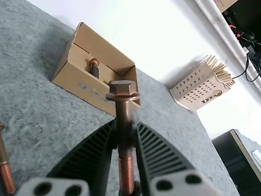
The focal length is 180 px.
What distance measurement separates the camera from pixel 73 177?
0.273 feet

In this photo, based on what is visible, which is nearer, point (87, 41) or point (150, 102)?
point (87, 41)

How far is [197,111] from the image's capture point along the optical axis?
86.1 centimetres

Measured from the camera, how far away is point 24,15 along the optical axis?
13.16 inches

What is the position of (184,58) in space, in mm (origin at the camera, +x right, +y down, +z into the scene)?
(173, -124, 592)

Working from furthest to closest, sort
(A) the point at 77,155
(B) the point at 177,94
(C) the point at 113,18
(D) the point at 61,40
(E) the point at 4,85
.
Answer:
(B) the point at 177,94 → (C) the point at 113,18 → (D) the point at 61,40 → (E) the point at 4,85 → (A) the point at 77,155

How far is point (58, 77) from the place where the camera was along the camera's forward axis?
27.6 centimetres

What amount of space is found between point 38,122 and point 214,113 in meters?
0.875

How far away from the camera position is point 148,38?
19.70 inches

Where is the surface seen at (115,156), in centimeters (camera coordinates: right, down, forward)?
(-2.3, 9.0, 28.4)

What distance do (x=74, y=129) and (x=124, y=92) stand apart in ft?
0.585

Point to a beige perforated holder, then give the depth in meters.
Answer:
(202,87), 0.609 meters

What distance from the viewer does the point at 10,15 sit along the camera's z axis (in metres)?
0.306

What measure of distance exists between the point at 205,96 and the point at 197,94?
38 millimetres

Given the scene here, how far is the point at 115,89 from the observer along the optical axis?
0.107 m

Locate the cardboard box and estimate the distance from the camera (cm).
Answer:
(87, 84), 28.7 cm

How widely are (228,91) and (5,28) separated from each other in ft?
2.631

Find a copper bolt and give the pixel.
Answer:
(123,118)

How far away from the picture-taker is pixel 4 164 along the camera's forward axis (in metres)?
0.170

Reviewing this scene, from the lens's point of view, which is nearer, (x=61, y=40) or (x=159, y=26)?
(x=61, y=40)
